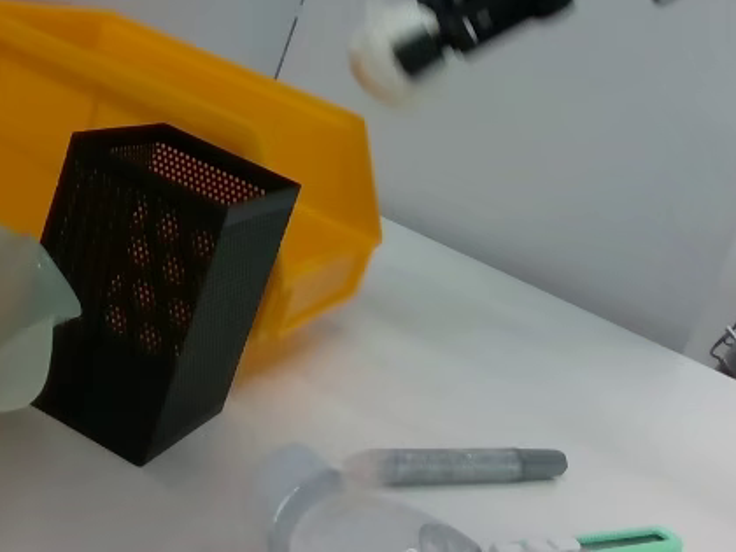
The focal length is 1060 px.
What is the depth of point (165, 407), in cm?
40.4
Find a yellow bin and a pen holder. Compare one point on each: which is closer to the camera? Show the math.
Yellow bin: pixel (100, 88), depth ≈ 50.7 cm
Pen holder: pixel (158, 309), depth ≈ 39.8 cm
Depths: 39.8 < 50.7
Closer to the camera: pen holder
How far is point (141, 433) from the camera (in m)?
0.404
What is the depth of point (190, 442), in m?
0.438
